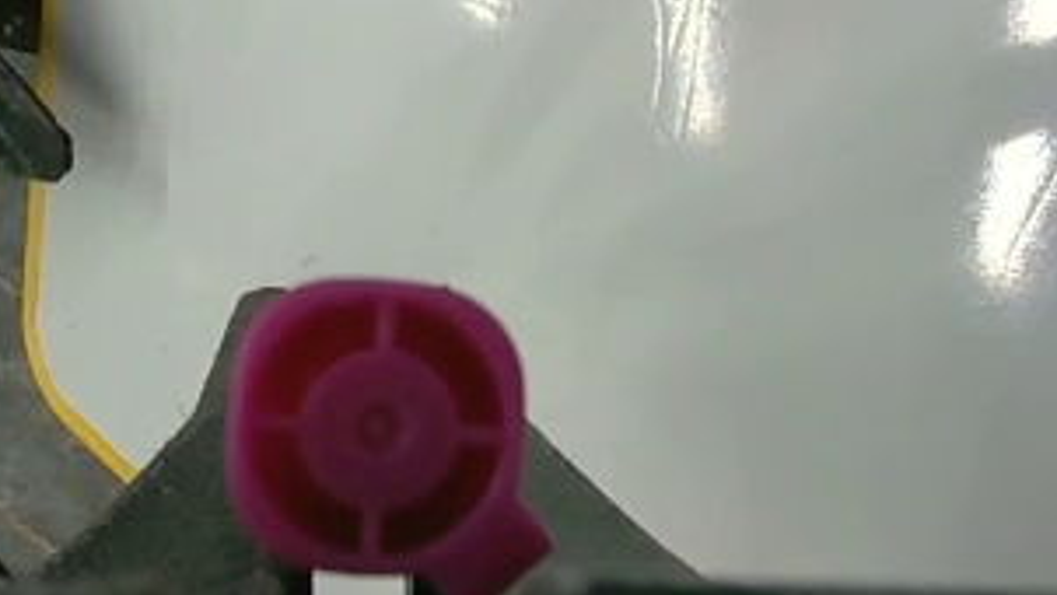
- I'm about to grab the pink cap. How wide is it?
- 15 mm
